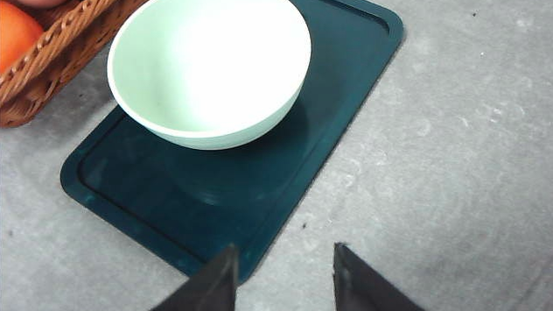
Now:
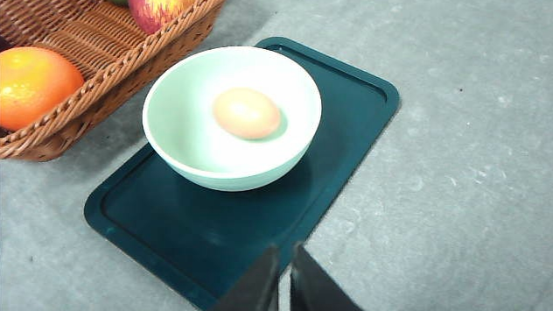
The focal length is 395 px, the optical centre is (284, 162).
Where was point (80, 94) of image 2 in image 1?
[37, 49]
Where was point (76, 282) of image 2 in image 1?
[59, 255]
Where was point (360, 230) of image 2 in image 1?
[361, 183]
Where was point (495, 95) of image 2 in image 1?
[513, 18]
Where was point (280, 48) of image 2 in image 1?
out of view
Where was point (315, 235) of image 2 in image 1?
[312, 191]
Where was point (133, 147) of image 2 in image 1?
[108, 105]
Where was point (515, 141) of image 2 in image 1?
[536, 71]
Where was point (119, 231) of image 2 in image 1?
[99, 199]
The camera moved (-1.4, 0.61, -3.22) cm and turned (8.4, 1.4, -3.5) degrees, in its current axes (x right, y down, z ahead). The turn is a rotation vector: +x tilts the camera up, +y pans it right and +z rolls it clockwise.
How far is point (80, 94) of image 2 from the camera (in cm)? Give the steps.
Same point in image 1: (37, 49)
Lens distortion: small
Without the rotation = (37, 49) rotated by (-8.4, -1.4, 3.5) degrees = (37, 94)
Disparity in x = 37 - 80 = -43 px
Pixels from centre = 37 - 284 = -247 px
Depth = (focal length × move right - pixels from centre × move ahead) / disparity = (395 × (-1.4) - (-247) × (-3.22)) / (-43) = (-553 - 795.34) / (-43) = -1348.34 / (-43) = 31.4 cm
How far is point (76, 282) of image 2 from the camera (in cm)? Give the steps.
Same point in image 1: (59, 255)
Lens distortion: small
Without the rotation = (59, 255) rotated by (-8.4, -1.4, 3.5) degrees = (28, 305)
Disparity in x = 28 - 76 = -48 px
Pixels from centre = 28 - 284 = -256 px
Depth = (focal length × move right - pixels from centre × move ahead) / disparity = (395 × (-1.4) - (-256) × (-3.22)) / (-48) = (-553 - 824.32) / (-48) = -1377.32 / (-48) = 28.7 cm
